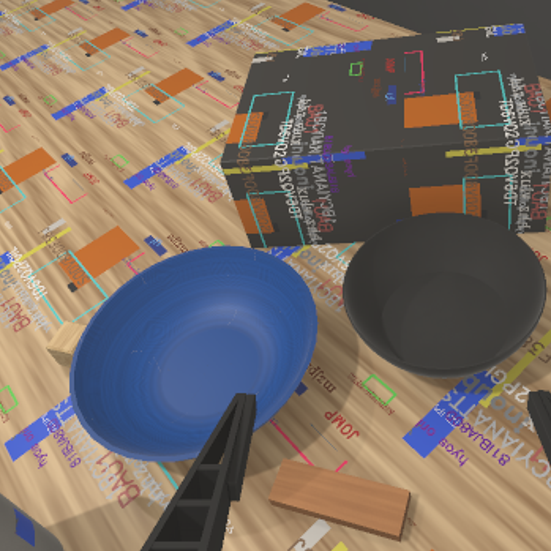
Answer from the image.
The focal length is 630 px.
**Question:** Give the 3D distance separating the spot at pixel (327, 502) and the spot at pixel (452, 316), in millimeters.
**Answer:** 144

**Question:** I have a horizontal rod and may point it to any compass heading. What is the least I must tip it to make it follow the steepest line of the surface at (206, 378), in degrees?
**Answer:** 0

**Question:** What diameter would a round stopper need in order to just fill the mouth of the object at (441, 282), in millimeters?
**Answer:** 122

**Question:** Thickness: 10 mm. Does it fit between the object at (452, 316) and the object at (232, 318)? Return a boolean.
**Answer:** true

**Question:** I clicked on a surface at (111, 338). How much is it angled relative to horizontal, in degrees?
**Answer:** 53

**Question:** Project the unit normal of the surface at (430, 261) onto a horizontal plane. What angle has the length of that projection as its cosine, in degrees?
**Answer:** 36

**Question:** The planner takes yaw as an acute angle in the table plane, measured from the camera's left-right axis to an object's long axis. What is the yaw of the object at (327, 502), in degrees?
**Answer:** 22

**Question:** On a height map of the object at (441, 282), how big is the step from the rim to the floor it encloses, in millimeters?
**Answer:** 39

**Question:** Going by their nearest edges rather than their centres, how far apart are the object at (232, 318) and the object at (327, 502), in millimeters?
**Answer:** 22

